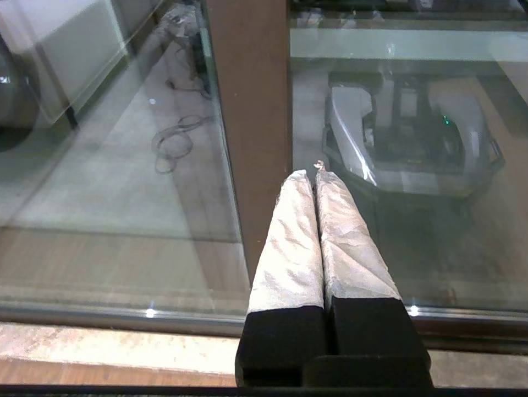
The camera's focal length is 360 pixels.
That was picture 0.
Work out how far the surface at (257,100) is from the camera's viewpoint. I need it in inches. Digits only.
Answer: 13.9
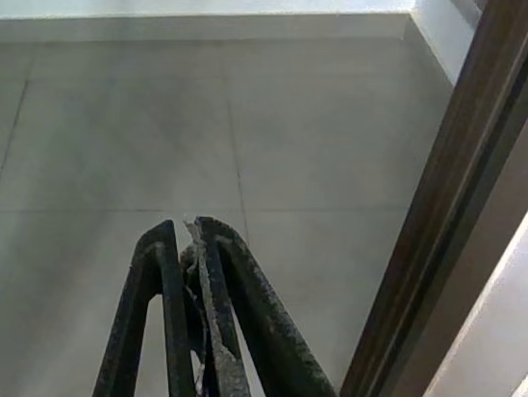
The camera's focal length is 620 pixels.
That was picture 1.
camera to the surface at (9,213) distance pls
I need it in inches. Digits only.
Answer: 54.7
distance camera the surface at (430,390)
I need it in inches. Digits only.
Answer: 26.5
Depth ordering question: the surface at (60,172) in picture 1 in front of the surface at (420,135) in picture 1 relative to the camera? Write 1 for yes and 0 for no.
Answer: 1
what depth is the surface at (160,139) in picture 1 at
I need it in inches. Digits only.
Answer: 65.0
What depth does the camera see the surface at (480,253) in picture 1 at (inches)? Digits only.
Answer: 21.5
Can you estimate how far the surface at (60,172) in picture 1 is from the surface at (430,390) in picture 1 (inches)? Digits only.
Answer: 44.1
